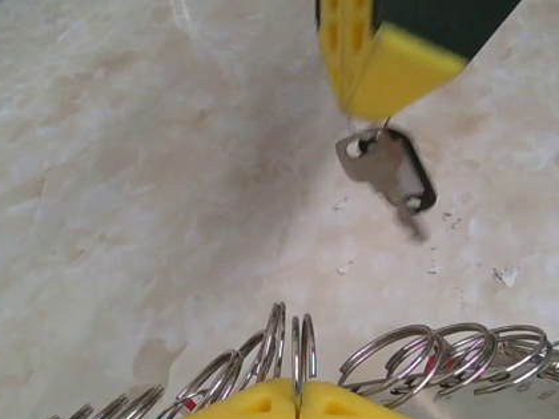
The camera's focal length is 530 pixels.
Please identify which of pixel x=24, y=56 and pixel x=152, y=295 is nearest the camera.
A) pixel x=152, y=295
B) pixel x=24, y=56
A)

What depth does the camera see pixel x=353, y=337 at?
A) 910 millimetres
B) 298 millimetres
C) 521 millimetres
B)

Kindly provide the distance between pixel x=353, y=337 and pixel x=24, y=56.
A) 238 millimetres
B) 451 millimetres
B)

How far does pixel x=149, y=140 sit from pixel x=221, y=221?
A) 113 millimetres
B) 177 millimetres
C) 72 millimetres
A)

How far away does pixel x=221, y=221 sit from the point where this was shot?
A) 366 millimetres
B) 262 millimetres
A)

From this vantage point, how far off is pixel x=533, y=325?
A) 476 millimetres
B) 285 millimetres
B)

